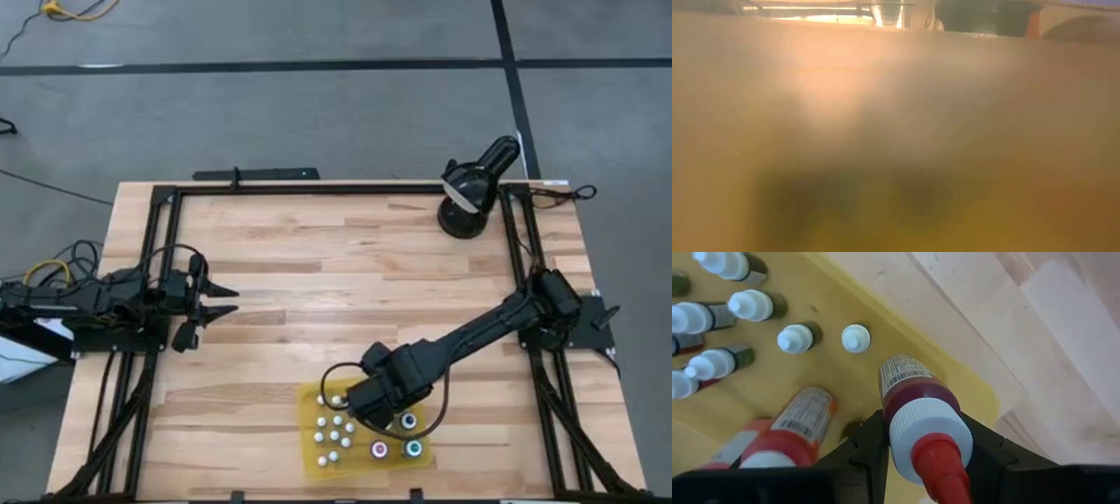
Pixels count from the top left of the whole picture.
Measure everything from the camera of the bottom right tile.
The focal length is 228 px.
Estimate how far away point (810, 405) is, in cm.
15.4
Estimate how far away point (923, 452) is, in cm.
7.4
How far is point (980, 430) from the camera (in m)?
0.080
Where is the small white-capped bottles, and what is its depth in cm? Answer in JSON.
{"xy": [795, 337], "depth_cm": 13.3}
